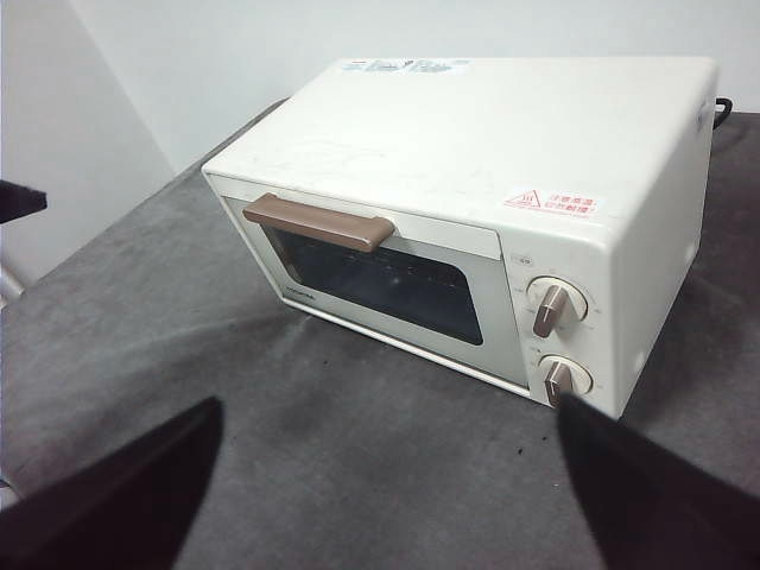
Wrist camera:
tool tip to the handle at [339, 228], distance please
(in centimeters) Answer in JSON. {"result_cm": 26.1}
